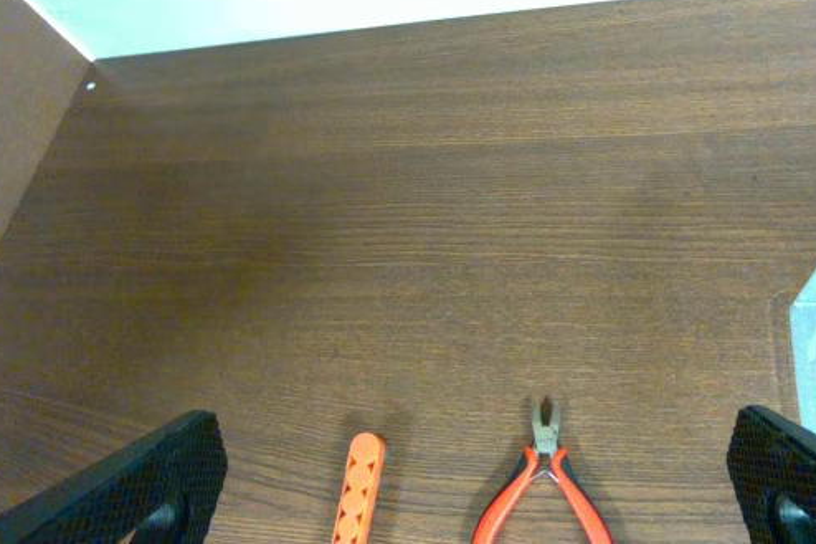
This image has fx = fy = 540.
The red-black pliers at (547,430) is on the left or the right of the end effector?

right

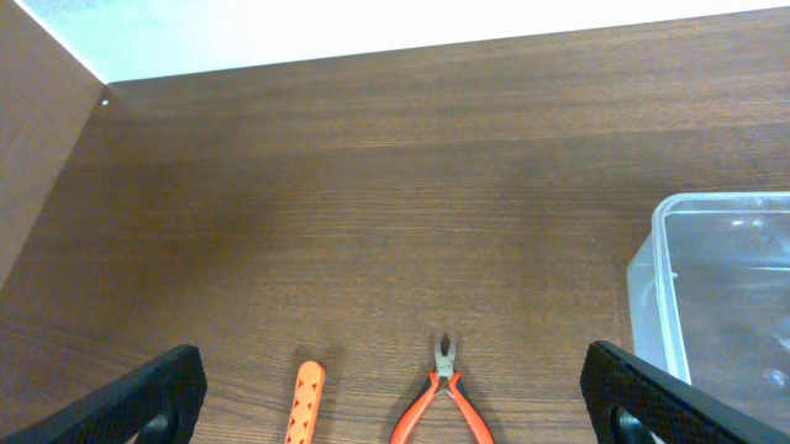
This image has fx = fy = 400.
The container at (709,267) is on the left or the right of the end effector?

right

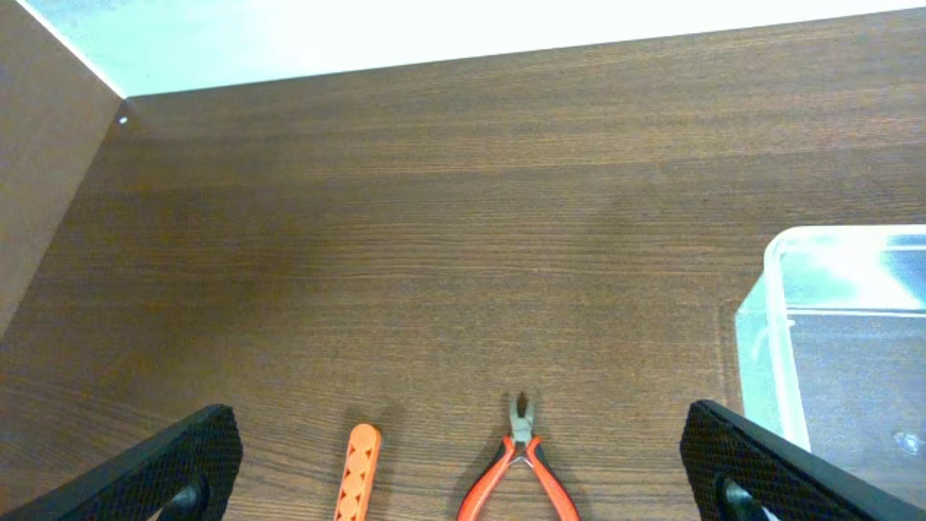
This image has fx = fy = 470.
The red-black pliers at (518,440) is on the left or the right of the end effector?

right

